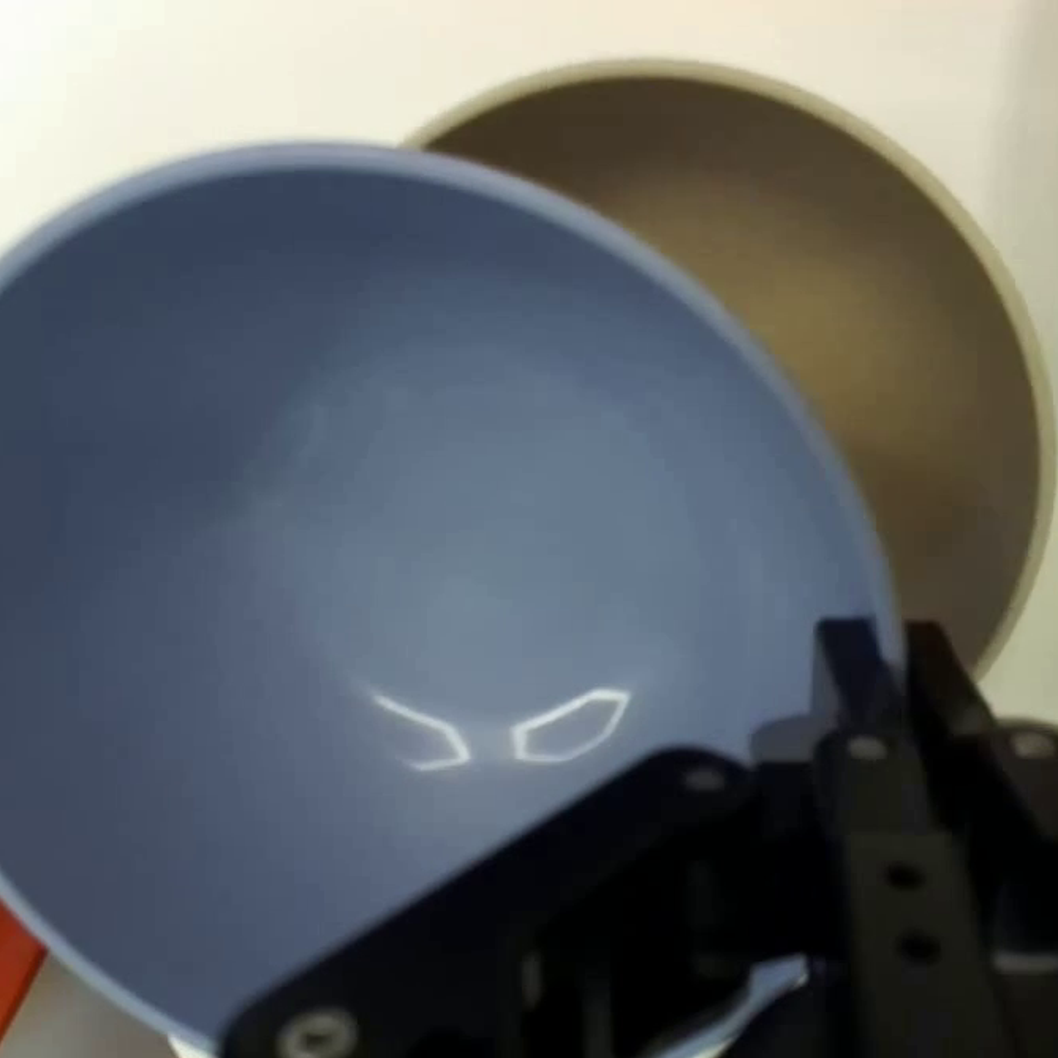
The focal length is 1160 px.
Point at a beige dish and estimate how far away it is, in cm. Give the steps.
Pixel: (761, 187)
Opposite edges: (577, 68), (1045, 517)
Size in the image = sqrt((1045 - 577)^2 + (517 - 68)^2) = 649 px
True size: about 12.0 cm
Depth = focal length * true size / size in the image = 1160 * 12.0 / 649 = 21.4 cm
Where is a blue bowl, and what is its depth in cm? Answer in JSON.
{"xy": [375, 524], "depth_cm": 23.0}
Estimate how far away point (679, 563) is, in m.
0.23
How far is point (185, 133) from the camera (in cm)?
27.4
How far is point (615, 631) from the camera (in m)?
0.23
